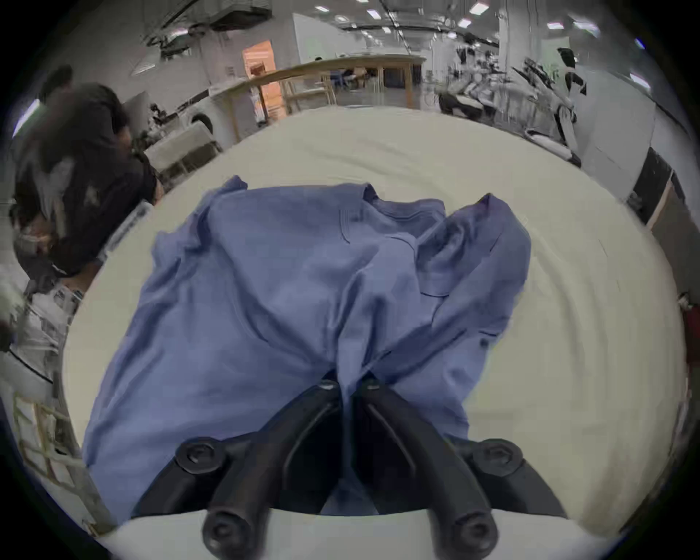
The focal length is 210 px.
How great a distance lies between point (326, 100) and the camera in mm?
2064
